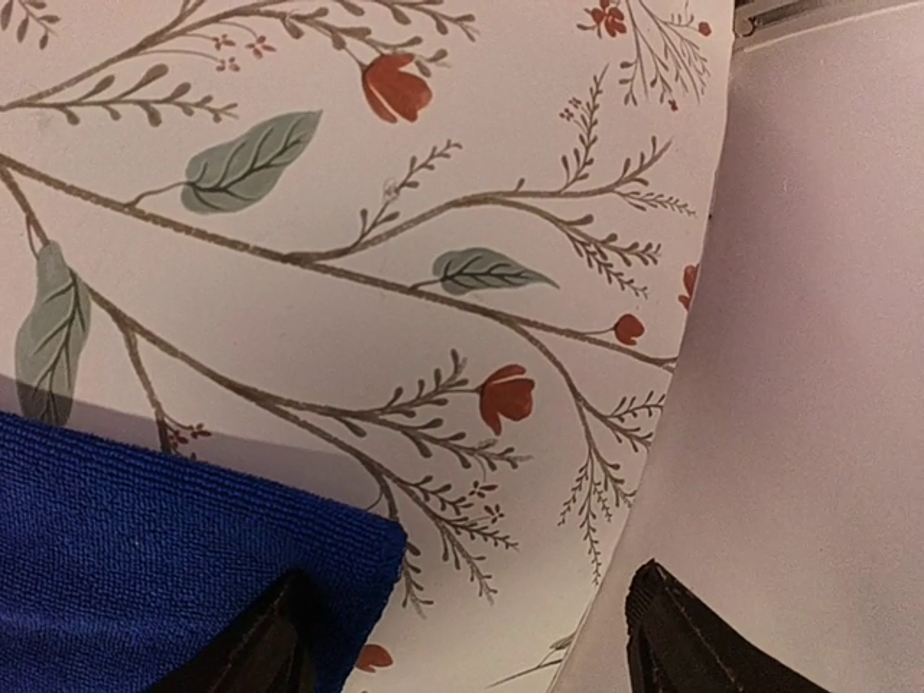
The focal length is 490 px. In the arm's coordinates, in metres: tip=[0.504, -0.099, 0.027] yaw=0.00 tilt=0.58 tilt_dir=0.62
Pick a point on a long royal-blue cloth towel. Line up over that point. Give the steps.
Long royal-blue cloth towel: at (136, 552)
Going straight down, the gripper lands at: (434, 556)
Offset right in the picture ≈ -0.066 m
Offset up in the picture ≈ 0.014 m
Picture right, in the arm's axes = (cos(yaw), sin(yaw)) = (cos(0.00), sin(0.00)) = (1.000, 0.000)
Picture up, in the arm's axes = (-sin(yaw), cos(yaw)) = (0.000, 1.000)
Move = offset right * picture right + offset up * picture up = -0.066 * (1.000, 0.000) + 0.014 * (0.000, 1.000) = (-0.066, 0.014) m
New position = tip + move = (0.504, -0.099) + (-0.066, 0.014) = (0.438, -0.085) m
Distance to move = sqrt((-0.066)^2 + 0.014^2) = 0.067 m
Already lined up (within 0.02 m)? 0.067 >= 0.02, so no
